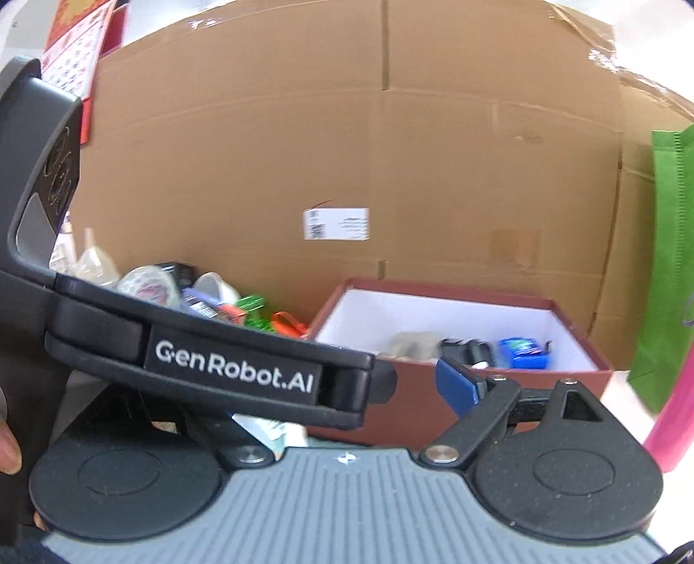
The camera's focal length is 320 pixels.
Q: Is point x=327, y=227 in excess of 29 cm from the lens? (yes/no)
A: Yes
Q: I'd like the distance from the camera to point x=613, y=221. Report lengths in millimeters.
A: It's 346 mm away.
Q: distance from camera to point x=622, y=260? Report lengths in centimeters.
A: The camera is 35.9 cm from point x=622, y=260.
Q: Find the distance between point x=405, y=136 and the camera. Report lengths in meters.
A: 0.373 m.
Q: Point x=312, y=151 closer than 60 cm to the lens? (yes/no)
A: Yes
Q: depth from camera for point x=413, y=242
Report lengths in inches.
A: 16.3 in.
